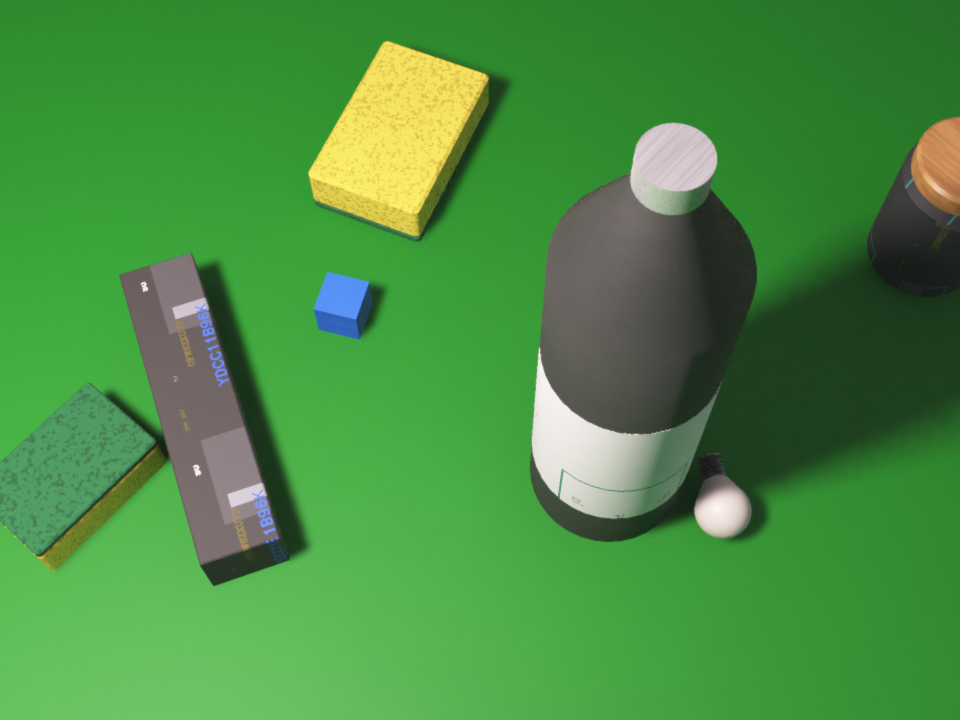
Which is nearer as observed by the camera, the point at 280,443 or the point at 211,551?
the point at 211,551

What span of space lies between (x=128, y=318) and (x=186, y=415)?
0.105 m

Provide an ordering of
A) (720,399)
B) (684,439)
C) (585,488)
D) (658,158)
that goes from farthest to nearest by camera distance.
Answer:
1. (720,399)
2. (585,488)
3. (684,439)
4. (658,158)

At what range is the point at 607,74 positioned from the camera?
883 mm

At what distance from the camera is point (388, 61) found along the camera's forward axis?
844mm

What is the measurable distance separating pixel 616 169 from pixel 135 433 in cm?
34.5

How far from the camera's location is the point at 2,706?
0.700m

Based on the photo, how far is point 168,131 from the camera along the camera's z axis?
2.835ft

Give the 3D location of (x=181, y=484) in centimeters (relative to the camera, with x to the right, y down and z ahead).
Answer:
(-16.2, 6.8, 71.2)

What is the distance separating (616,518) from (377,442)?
15.1 cm

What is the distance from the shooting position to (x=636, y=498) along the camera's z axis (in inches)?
26.67

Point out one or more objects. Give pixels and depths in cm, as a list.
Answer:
- box (203, 421): 72.9 cm
- bottle (636, 337): 52.5 cm

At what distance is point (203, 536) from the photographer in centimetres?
69.9

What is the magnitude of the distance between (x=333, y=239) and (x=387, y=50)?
13.0cm

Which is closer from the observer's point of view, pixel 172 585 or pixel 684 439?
pixel 684 439

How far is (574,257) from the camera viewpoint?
0.530 m

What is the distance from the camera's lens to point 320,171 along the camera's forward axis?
80.7 cm

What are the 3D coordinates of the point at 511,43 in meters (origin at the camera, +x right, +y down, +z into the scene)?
(0.021, -0.216, 0.895)
